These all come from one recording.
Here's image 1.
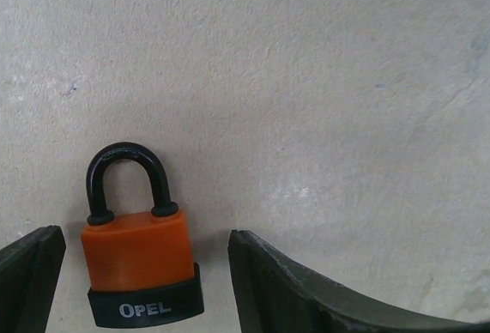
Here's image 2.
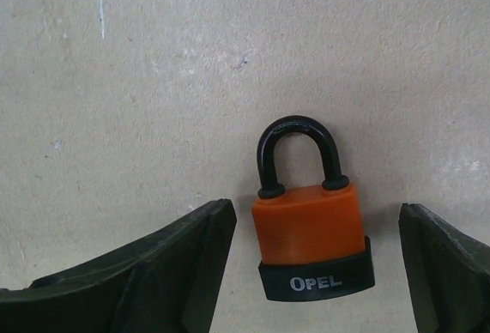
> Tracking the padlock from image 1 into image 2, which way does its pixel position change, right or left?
right
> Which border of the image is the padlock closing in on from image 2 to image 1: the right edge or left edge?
left edge
